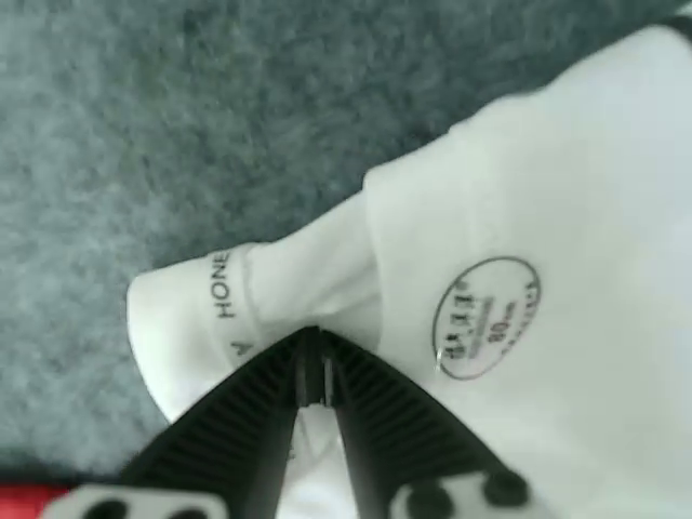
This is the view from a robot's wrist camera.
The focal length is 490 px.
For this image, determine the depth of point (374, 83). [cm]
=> 9.7
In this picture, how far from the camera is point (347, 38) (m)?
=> 0.094
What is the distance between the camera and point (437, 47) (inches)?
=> 3.7
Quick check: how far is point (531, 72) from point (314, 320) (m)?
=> 0.069
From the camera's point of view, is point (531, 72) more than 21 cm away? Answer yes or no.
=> no
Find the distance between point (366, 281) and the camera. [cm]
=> 10.8
